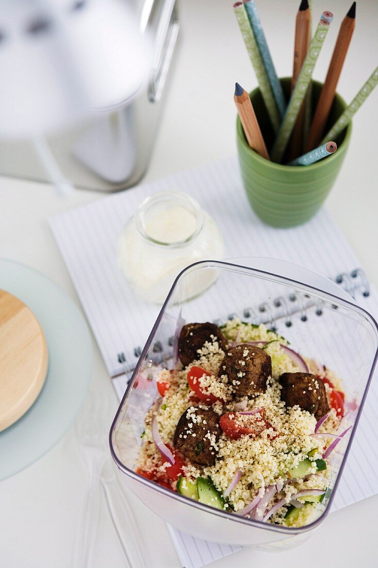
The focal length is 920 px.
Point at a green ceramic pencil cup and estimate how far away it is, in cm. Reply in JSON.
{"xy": [285, 180], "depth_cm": 53.2}
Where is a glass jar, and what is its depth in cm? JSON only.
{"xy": [167, 245], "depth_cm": 52.7}
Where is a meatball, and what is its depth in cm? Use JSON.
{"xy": [197, 435], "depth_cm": 46.5}
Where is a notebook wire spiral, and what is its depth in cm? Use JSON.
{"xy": [264, 316], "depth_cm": 55.5}
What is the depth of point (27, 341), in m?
0.517
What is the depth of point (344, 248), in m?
0.582
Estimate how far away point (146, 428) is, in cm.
49.2
